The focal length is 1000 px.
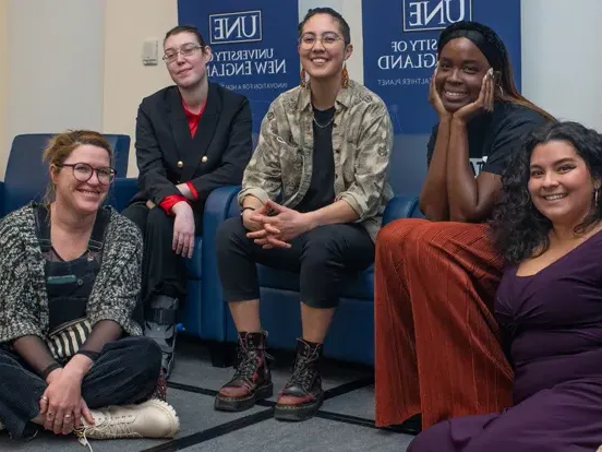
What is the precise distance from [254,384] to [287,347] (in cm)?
33

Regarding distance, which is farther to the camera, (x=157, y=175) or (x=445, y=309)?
(x=157, y=175)

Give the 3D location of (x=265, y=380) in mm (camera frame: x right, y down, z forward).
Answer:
(-103, 450, 2921)

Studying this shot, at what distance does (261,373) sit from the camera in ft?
9.53

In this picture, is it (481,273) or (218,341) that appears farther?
(218,341)

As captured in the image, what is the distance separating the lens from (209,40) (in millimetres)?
4523

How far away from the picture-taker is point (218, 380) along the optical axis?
3.17 meters

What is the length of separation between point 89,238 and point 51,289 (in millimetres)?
170

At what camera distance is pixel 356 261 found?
2856 mm

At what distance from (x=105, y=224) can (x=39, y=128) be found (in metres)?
2.59

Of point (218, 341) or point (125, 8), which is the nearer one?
point (218, 341)

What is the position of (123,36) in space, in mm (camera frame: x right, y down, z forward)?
(-877, -937, 4968)

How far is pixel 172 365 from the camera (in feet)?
10.7

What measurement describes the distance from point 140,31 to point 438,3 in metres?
1.77

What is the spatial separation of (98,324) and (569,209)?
1226 millimetres

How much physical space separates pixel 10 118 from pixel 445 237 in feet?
11.6

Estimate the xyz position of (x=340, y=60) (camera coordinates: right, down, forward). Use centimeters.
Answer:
(12, -49, 299)

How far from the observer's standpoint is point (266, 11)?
14.1 ft

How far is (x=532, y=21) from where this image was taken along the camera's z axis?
3.64 metres

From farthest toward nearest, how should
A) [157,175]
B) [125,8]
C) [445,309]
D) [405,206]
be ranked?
[125,8]
[157,175]
[405,206]
[445,309]

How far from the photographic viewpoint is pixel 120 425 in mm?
2537

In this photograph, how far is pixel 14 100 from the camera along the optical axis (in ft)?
17.1

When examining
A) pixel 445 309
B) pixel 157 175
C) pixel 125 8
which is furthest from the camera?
pixel 125 8
